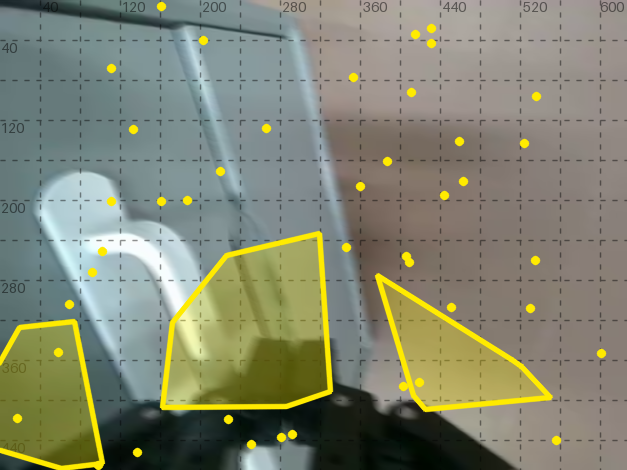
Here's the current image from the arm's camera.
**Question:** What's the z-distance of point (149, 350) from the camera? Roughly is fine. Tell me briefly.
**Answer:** About 144 millimeters from the camera.

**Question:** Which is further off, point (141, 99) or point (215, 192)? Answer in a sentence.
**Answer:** The farther one is point (215, 192).

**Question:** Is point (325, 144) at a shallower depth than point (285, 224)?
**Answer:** no

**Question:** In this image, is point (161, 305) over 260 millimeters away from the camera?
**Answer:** no

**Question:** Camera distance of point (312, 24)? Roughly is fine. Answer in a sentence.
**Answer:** The depth is 319 millimeters.

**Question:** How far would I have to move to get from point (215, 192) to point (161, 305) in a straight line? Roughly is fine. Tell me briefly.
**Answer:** About 73 millimeters.

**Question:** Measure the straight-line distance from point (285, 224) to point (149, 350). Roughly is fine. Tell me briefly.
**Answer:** About 142 millimeters apart.

